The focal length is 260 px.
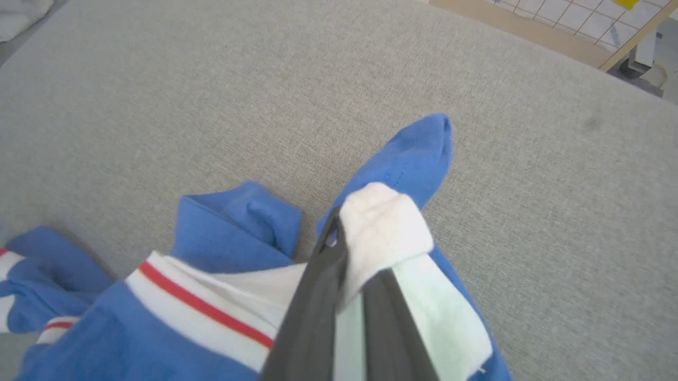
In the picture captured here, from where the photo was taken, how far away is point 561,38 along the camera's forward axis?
1.895 feet

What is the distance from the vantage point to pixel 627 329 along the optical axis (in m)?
0.138

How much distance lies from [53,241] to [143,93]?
128mm

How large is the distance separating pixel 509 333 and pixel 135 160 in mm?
273

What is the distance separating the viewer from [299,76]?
0.674 feet

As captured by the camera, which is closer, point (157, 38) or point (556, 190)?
point (556, 190)

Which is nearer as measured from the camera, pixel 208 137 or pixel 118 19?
pixel 208 137

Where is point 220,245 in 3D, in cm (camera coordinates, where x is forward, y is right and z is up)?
(13.9, -6.4, -3.0)

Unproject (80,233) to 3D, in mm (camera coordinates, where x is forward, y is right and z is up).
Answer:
(182, -188, -33)

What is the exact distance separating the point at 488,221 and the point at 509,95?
102mm

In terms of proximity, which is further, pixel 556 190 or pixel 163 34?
pixel 163 34

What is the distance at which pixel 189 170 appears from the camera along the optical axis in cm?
18.6

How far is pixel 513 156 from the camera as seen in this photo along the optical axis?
0.574 feet

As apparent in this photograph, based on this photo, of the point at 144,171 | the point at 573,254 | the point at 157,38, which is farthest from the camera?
the point at 157,38

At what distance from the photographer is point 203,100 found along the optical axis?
0.204 m

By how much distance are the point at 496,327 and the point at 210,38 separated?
0.303m

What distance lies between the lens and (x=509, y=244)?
15.6 cm

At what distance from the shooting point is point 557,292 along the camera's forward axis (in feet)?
0.479

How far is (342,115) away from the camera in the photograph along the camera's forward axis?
19.1 centimetres

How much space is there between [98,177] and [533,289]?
0.307 meters

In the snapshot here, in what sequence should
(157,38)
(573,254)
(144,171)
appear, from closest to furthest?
(573,254), (144,171), (157,38)

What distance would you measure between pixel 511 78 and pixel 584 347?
0.184 metres

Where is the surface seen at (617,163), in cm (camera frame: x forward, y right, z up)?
(17.1, 19.1, 1.8)
